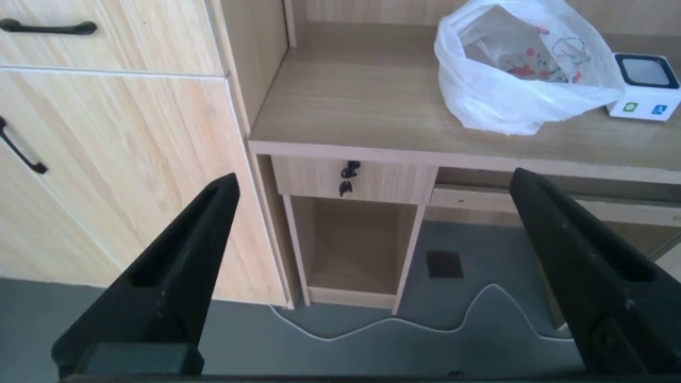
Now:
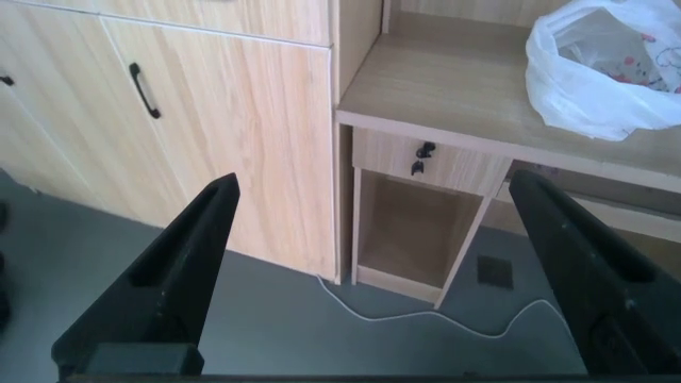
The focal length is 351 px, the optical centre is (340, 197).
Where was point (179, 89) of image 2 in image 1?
[62, 139]
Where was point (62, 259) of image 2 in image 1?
out of view
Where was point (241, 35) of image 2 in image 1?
[120, 73]
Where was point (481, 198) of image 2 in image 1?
[416, 206]
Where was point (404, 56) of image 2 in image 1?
[316, 70]
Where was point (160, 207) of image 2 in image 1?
[75, 265]
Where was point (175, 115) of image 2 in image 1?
[64, 167]
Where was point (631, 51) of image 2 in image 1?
[530, 43]
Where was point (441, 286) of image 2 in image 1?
[394, 292]
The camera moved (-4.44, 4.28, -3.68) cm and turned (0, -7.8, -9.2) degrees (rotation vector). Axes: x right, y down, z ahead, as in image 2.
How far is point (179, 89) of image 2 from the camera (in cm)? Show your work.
Same point in image 1: (62, 139)
Lens distortion: small
Corrected for the turn = (62, 139) rotated by (0, 7.8, 9.2) degrees = (144, 108)
Parallax in x = 144 - 179 = -35 px
Pixels from centre = 144 - 340 = -196 px
Depth = (focal length · move right - pixels from centre · move ahead) / parallax = (351 · (-4.44) - (-196) · (-3.68)) / (-35) = (-1558.44 - 721.28) / (-35) = -2279.72 / (-35) = 65.1 cm
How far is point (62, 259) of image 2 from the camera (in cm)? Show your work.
Same point in image 1: out of view, so can't triangulate
Estimated depth ≈ 111.7 cm
